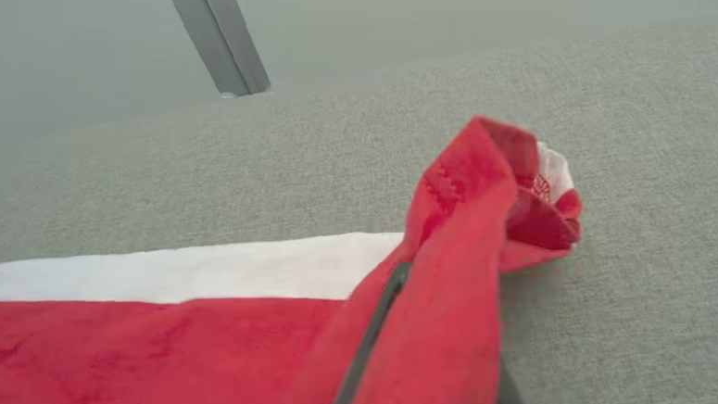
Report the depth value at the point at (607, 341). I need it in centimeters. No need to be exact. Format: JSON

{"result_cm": 15}

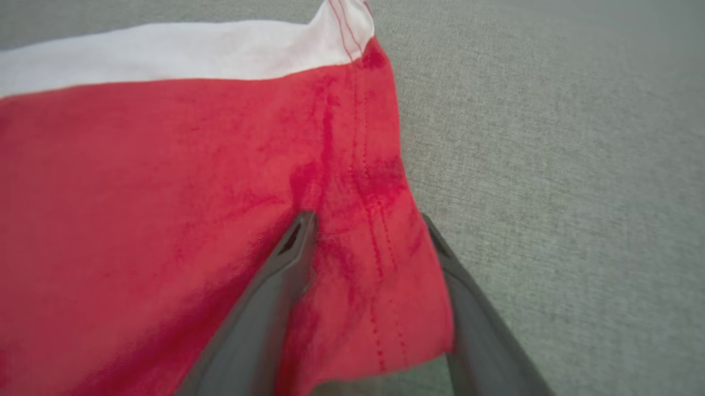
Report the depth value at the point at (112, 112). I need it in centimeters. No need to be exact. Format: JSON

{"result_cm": 11}

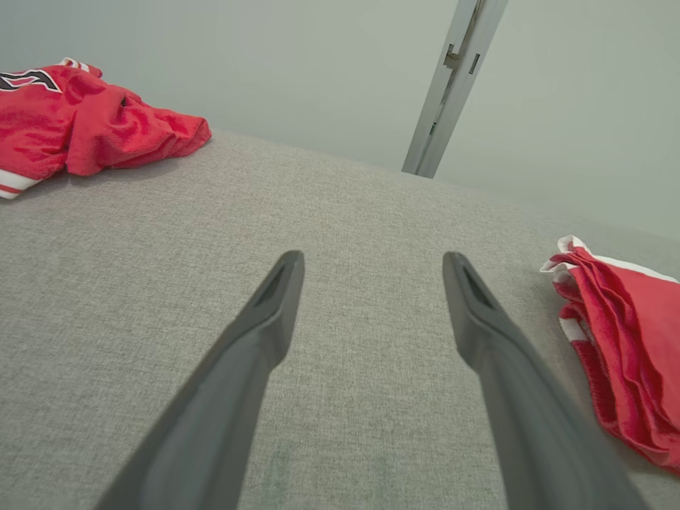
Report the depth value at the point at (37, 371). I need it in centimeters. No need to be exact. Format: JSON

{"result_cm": 16}

